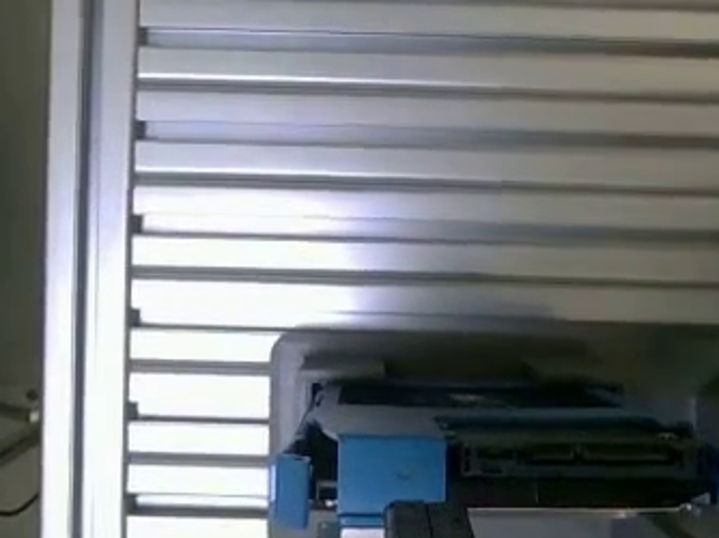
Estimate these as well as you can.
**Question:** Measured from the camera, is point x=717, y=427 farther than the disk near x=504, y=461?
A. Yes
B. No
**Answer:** A.

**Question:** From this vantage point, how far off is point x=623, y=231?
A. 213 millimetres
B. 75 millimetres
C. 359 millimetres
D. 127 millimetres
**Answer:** C.

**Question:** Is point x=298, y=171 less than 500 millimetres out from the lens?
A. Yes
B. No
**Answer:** A.

